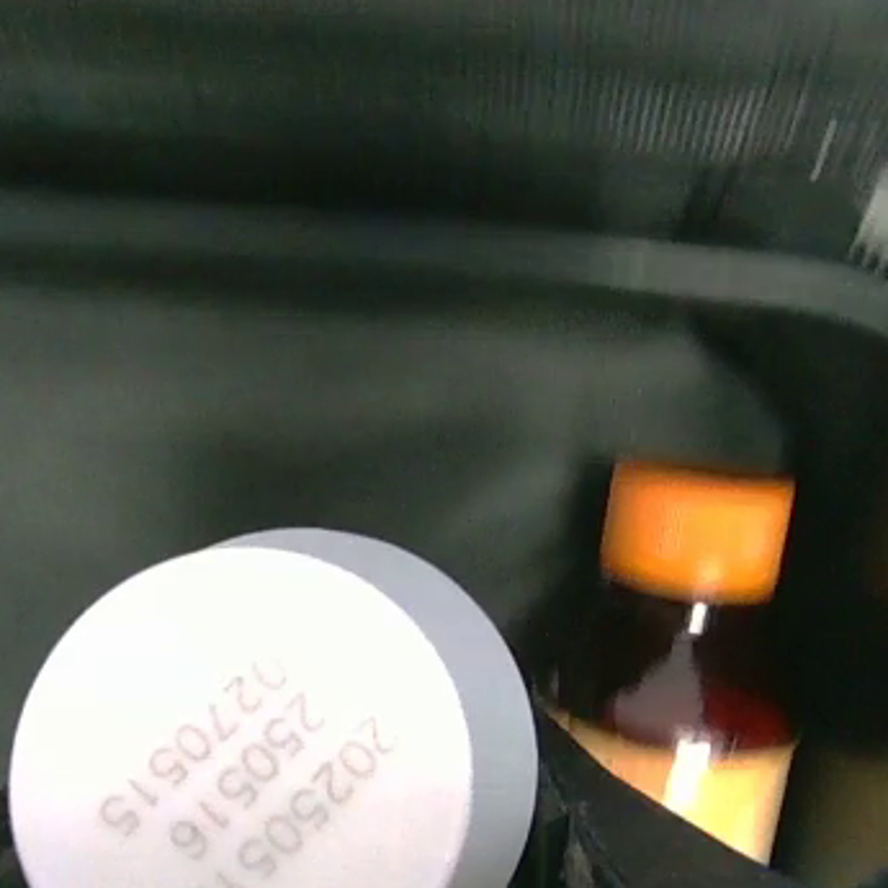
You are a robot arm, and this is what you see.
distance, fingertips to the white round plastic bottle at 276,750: 7 cm
